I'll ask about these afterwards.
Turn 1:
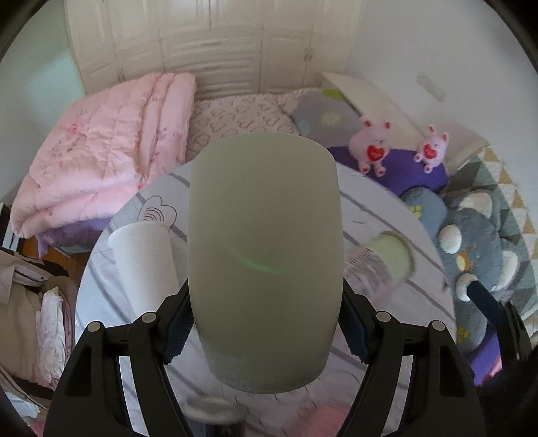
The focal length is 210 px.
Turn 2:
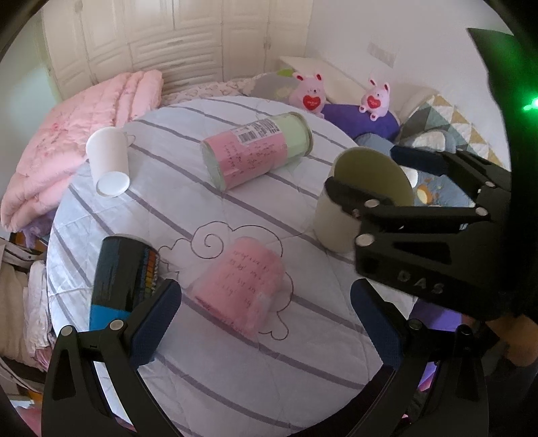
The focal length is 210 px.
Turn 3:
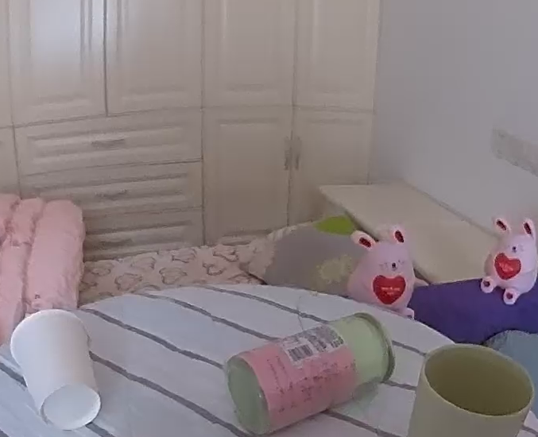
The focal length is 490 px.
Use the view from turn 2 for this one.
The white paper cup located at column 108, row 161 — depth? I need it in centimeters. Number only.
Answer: 20.3
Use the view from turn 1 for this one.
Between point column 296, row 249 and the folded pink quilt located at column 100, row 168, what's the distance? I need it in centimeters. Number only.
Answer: 75.1
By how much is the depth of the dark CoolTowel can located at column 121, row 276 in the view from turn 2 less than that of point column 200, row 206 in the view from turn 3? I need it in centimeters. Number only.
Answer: 203.5
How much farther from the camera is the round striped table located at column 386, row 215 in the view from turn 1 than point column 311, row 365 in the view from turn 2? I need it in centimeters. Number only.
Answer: 11.6
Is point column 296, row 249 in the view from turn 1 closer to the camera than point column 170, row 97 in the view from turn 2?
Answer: yes
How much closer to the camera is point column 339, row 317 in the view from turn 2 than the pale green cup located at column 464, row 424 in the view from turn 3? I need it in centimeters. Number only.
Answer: 6.5
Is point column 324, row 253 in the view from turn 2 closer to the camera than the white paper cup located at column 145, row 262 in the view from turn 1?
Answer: no
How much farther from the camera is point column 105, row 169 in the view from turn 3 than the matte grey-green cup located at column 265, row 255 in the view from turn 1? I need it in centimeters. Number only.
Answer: 192.2
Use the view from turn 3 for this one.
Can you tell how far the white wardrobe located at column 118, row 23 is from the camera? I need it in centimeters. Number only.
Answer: 183.3
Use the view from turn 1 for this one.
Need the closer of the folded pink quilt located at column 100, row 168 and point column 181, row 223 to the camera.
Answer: point column 181, row 223
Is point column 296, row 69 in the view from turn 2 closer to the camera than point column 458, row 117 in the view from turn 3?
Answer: yes
